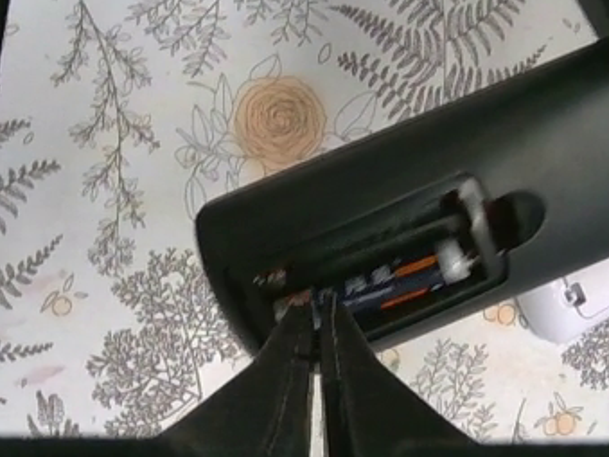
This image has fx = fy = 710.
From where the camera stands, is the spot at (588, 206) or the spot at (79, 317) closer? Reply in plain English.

Of the spot at (588, 206) and the spot at (79, 317), nearest the camera position is the spot at (588, 206).

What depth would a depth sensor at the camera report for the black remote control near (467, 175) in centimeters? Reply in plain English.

Measured from the camera, the black remote control near (467, 175) is 13.8 cm away.

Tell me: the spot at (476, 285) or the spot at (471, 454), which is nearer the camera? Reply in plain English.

Between the spot at (476, 285) and the spot at (471, 454), the one more in the foreground is the spot at (471, 454).

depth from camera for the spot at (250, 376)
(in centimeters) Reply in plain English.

The range from the camera to the spot at (250, 376) is 10.1 cm.

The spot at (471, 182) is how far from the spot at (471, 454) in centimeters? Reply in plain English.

The spot at (471, 454) and the spot at (471, 182) sit about 10.6 cm from each other.

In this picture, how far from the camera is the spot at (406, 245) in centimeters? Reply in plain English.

Looking through the camera, the spot at (406, 245) is about 14.1 cm away.

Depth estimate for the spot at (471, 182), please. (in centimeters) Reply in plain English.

The camera sees the spot at (471, 182) at a depth of 13.8 cm.

